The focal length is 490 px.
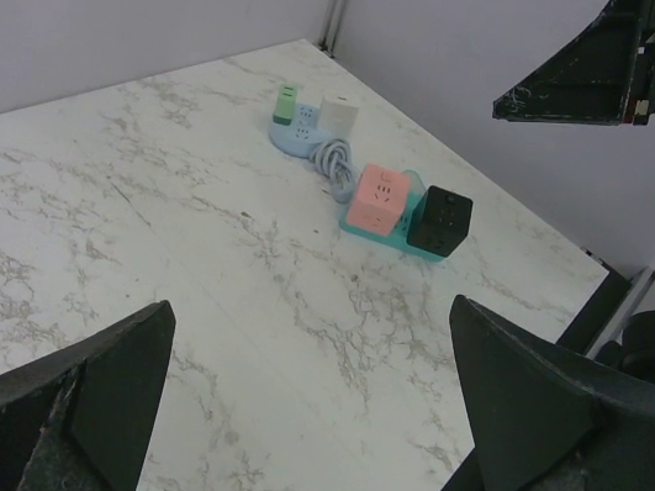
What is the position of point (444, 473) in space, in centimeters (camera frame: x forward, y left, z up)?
(47.7, -11.6, -22.6)

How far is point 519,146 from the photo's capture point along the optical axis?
837mm

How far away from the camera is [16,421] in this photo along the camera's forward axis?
0.07 m

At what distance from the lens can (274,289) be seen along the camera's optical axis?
0.57m

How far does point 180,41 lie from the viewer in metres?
0.77

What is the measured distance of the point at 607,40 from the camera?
29.7cm

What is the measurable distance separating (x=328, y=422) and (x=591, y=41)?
0.39 m

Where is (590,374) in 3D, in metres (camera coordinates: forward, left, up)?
(0.086, -0.047, -0.023)

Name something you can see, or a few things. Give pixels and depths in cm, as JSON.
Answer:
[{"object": "white cube", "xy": [339, 115], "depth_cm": 70.9}, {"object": "round light-blue power strip", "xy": [296, 137], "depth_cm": 71.4}, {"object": "green adapter", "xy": [286, 103], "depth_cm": 70.7}]

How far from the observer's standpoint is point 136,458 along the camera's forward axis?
4.68 inches

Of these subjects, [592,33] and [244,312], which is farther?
[244,312]

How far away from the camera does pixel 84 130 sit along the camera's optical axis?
2.145ft

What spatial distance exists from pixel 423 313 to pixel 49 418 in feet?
1.79

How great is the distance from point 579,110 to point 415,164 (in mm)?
481

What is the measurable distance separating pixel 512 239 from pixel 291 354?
0.40m

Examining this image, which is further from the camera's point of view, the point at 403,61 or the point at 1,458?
the point at 403,61

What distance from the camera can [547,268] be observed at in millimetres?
711

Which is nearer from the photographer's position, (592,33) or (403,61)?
(592,33)
